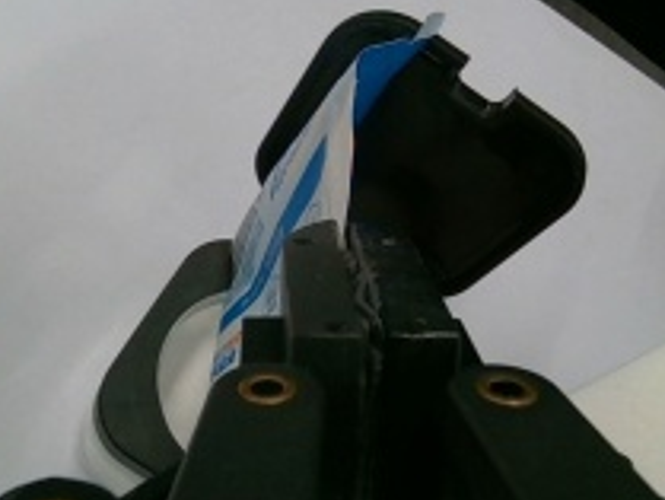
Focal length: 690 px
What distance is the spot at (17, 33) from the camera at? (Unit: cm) 30.2 centimetres
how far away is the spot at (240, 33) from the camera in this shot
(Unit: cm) 35.2 centimetres
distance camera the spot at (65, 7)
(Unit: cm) 31.7 centimetres
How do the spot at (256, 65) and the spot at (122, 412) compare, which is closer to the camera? the spot at (122, 412)
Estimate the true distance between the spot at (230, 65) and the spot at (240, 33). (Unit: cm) 2.2 centimetres
